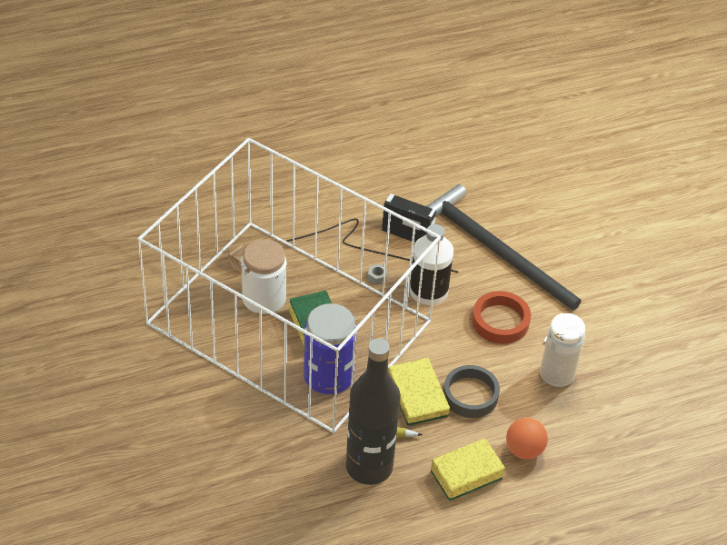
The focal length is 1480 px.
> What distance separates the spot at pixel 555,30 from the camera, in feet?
10
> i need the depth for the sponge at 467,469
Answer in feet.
8
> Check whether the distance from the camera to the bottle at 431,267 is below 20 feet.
Yes.
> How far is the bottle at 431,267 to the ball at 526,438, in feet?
1
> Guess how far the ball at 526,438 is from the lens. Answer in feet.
8
